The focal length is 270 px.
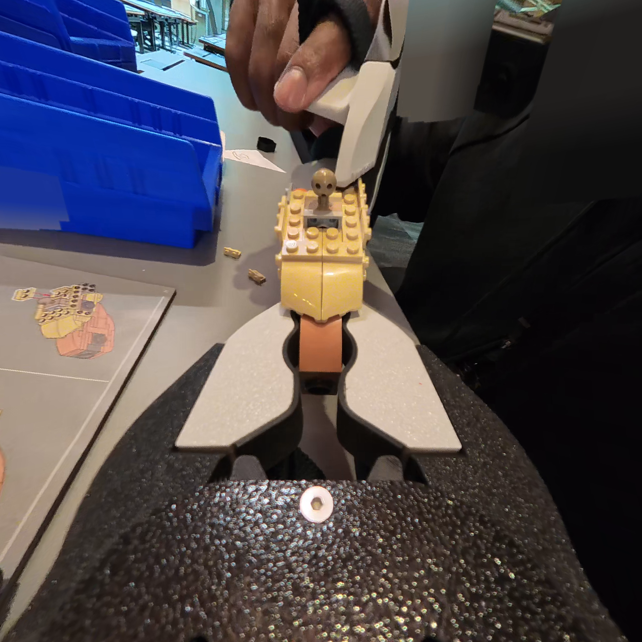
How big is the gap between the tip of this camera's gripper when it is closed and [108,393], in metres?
0.136

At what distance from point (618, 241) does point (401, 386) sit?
0.683 feet

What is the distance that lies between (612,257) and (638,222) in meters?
0.023

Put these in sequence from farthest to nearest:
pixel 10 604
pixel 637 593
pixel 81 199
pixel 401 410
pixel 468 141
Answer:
pixel 468 141 → pixel 81 199 → pixel 637 593 → pixel 10 604 → pixel 401 410

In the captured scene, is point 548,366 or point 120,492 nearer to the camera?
point 120,492

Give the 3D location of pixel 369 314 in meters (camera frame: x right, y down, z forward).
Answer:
(0.020, -0.003, 0.110)

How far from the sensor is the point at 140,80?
316 mm

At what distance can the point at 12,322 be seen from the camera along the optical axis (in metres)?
0.172

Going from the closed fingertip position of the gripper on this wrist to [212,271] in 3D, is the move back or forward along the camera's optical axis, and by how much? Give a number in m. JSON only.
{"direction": "forward", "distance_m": 0.124}

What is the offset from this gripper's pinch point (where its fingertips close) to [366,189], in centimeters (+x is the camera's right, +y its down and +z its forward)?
(2.8, -6.6, 1.5)

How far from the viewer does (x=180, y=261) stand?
0.865 feet

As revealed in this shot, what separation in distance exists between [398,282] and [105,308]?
459 millimetres

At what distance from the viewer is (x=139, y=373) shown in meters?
0.175

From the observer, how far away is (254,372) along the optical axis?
8.2cm

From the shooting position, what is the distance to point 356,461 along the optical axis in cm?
17.4

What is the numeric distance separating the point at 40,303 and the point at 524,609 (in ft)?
0.896

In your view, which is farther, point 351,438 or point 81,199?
point 81,199

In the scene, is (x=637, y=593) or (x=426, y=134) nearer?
(x=637, y=593)

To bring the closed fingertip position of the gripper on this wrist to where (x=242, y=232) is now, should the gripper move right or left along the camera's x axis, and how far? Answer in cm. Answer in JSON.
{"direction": "left", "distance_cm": 9.7}

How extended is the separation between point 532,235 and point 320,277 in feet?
0.698

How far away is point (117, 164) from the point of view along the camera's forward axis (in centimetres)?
20.8

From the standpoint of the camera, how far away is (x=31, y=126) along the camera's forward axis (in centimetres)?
18.2

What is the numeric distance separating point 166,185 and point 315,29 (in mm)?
168

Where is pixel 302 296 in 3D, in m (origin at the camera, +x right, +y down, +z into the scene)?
(-0.007, -0.010, 0.103)

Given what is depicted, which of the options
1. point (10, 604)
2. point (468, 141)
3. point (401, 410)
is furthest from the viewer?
point (468, 141)

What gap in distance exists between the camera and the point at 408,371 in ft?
0.272

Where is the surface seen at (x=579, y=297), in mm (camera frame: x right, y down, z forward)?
(180, -16, 187)
